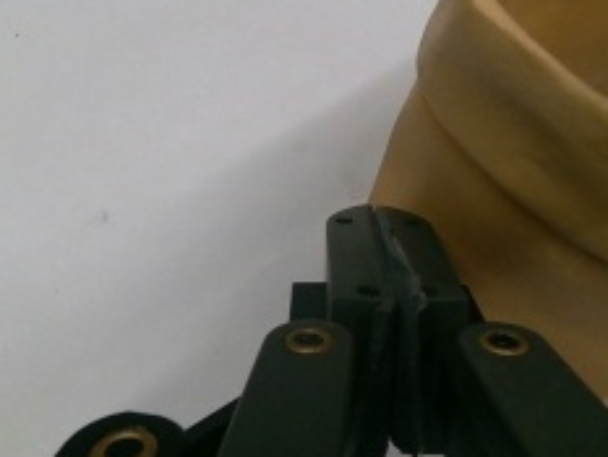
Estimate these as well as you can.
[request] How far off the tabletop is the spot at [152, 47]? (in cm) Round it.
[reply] Its height is 0 centimetres.
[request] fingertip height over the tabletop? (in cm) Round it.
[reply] The tips are 2 centimetres up.
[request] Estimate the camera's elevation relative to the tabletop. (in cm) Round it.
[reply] The camera is at 12 centimetres.
